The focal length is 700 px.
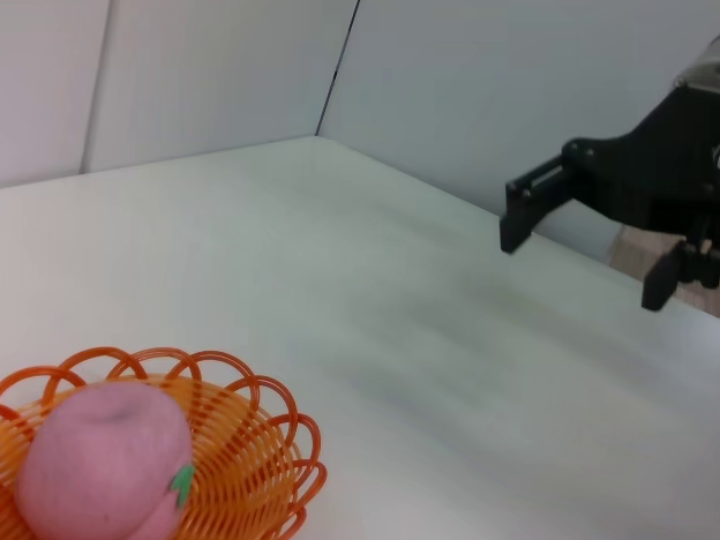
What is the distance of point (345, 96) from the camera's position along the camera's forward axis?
86.0 centimetres

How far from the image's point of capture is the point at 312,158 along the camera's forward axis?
2.591ft

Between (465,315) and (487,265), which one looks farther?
(487,265)

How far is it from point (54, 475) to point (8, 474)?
39mm

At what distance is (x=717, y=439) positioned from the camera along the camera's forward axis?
50.0cm

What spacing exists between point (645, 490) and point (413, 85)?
1.794 ft

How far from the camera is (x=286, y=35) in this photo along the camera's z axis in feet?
2.36

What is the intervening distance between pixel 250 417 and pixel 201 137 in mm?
420

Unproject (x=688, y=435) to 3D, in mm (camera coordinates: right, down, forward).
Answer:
(226, 114, 492)

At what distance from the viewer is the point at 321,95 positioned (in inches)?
33.13

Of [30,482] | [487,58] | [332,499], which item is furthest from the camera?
[487,58]

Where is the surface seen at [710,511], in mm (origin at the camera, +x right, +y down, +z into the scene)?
(205, 142, 417)

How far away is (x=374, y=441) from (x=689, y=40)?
567mm

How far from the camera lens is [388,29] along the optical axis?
820mm

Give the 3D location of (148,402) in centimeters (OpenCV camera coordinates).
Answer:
(-7.8, 4.9, 25.8)

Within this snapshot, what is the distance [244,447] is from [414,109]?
0.61m

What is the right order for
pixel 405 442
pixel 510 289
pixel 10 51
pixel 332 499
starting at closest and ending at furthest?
pixel 332 499 < pixel 405 442 < pixel 10 51 < pixel 510 289

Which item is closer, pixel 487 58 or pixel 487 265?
pixel 487 265

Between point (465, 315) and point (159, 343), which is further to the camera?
point (465, 315)

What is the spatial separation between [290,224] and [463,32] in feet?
1.13

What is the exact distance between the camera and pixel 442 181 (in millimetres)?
846

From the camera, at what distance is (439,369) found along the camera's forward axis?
1.514 ft

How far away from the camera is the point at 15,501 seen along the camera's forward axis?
0.24m
